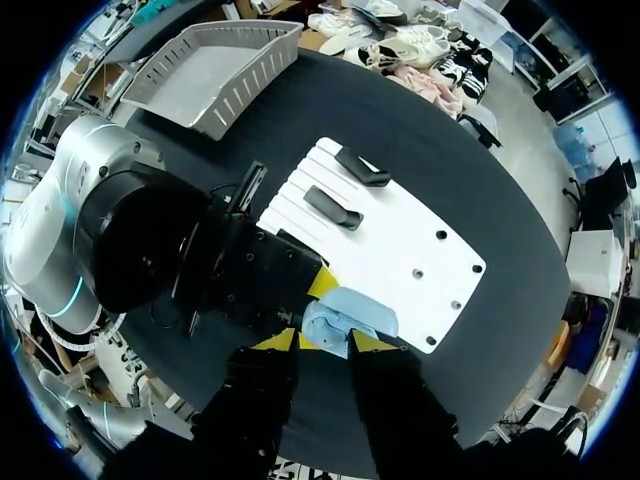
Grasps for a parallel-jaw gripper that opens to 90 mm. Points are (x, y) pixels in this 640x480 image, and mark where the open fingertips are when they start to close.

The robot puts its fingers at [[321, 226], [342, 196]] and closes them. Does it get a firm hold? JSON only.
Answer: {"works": true}

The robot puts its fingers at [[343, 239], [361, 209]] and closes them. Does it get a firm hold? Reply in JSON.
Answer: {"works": true}

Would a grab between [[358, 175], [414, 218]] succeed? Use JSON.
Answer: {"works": false, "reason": "slips"}

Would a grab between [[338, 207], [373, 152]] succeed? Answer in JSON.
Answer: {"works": false, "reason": "blocked"}

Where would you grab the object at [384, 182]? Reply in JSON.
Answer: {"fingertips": [[350, 185], [369, 160]]}

